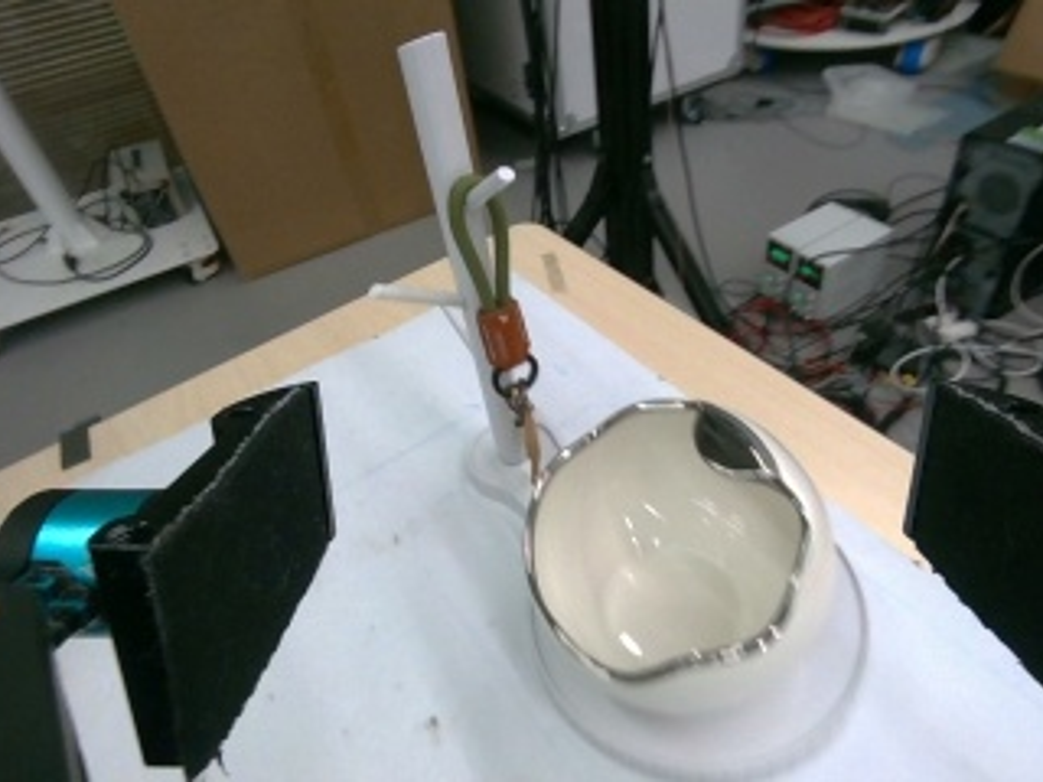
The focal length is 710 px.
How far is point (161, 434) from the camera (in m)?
0.55
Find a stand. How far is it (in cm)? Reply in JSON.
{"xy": [624, 200], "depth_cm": 144.1}
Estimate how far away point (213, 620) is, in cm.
6.9
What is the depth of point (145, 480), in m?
0.49
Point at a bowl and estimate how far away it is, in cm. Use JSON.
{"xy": [679, 549], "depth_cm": 34.6}
